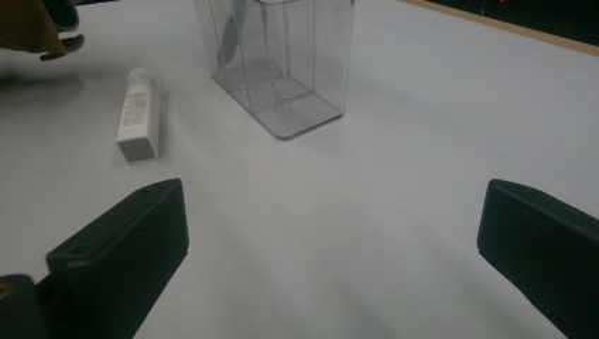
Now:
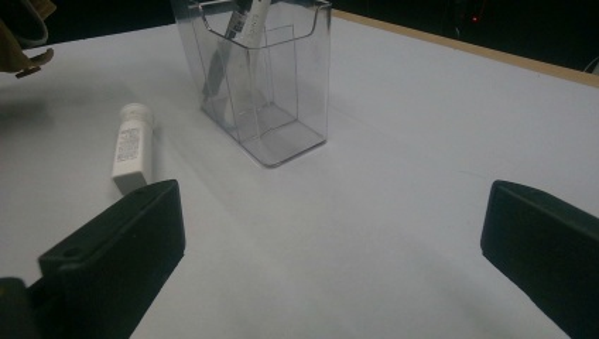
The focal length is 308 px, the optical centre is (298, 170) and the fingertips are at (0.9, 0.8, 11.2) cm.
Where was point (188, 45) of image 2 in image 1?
[201, 8]
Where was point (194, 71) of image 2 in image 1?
[206, 37]
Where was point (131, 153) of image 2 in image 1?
[137, 118]
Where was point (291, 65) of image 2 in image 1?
[310, 31]
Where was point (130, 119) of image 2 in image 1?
[138, 83]
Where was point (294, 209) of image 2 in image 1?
[307, 184]
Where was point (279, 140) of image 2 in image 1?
[293, 112]
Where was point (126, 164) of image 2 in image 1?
[131, 129]
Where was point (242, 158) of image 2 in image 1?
[253, 129]
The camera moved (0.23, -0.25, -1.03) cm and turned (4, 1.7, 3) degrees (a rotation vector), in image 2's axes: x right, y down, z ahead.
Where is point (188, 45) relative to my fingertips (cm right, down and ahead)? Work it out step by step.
Same point in image 1: (201, 8)
Lens distortion: small
Without the rotation = (201, 8) rotated by (-4, -1.7, -3) degrees = (187, 38)
Disparity in y = 38 - 45 = -7 px, too small to triangulate
Estimated depth: about 24.6 cm
Right of the camera = (x - centre x) * depth / focal length = (188 - 298) * 24.6 / 308 = -8.8 cm
Down from the camera = (y - centre y) * depth / focal length = (45 - 170) * 24.6 / 308 = -10.0 cm
Offset = (right, down, depth) - fingertips = (-8.8, -10.0, 24.6) - (0.9, 0.8, 11.2) = (-9.7, -10.8, 13.4) cm
Between the fingers? no
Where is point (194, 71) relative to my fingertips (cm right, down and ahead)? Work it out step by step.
Same point in image 1: (206, 37)
Lens distortion: small
Without the rotation = (206, 37) rotated by (-4, -1.7, -3) degrees = (192, 66)
Disparity in y = 66 - 71 = -5 px, too small to triangulate
Estimated depth: about 26.0 cm
Right of the camera = (x - centre x) * depth / focal length = (194 - 298) * 26.0 / 308 = -8.8 cm
Down from the camera = (y - centre y) * depth / focal length = (71 - 170) * 26.0 / 308 = -8.4 cm
Offset = (right, down, depth) - fingertips = (-8.8, -8.4, 26.0) - (0.9, 0.8, 11.2) = (-9.7, -9.2, 14.8) cm
Between the fingers? no
